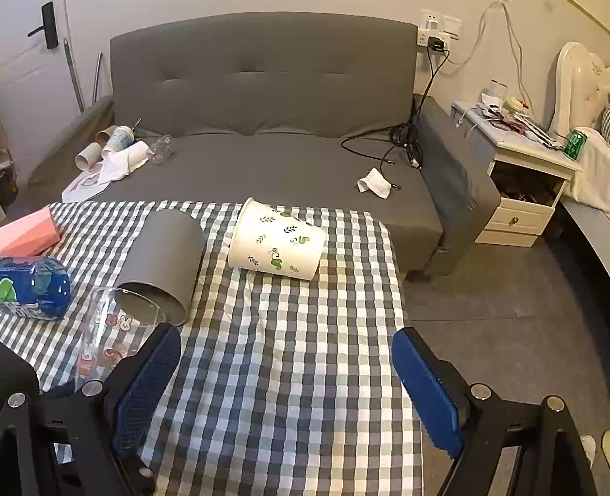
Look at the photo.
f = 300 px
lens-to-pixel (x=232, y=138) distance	38.1 inches
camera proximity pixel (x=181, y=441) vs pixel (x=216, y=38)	Pixel (x=181, y=441)
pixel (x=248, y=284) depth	11.6 inches
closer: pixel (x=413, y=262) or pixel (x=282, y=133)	Pixel (x=413, y=262)
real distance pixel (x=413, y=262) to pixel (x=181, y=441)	28.7 inches
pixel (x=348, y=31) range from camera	31.1 inches
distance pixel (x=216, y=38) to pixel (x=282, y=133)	16.8 inches
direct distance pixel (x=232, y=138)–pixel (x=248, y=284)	32.0 inches
